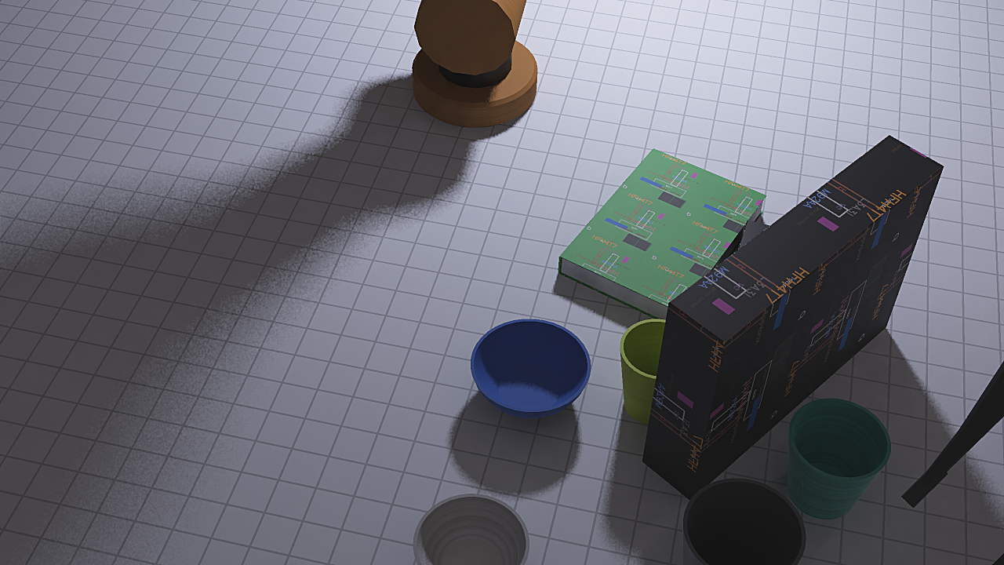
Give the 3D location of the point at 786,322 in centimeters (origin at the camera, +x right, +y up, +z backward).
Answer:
(22.3, -3.1, -100.4)

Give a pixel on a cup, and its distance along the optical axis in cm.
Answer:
[834, 451], 109.6 cm

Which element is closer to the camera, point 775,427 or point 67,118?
point 775,427

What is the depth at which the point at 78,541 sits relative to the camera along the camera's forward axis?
104.6 cm

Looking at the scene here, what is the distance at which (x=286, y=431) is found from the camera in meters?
1.126

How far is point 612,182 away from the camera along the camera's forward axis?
135.6cm

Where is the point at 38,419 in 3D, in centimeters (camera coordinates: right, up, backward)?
(-41.0, -12.1, -113.1)

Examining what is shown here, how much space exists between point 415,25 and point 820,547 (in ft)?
2.180

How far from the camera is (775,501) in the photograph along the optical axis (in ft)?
3.153

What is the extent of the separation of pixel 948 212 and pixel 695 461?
475mm

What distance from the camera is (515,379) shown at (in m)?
1.166

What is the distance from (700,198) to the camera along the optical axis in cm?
130.6

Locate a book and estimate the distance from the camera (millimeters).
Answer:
[660,233], 1270 millimeters

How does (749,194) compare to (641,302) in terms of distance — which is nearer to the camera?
(641,302)

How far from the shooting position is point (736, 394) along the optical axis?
101.4 cm

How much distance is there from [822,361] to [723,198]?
24.1cm

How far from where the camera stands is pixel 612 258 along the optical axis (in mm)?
1245

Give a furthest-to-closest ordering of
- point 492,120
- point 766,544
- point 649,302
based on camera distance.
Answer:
point 492,120 > point 649,302 > point 766,544

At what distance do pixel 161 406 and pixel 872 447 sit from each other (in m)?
0.618
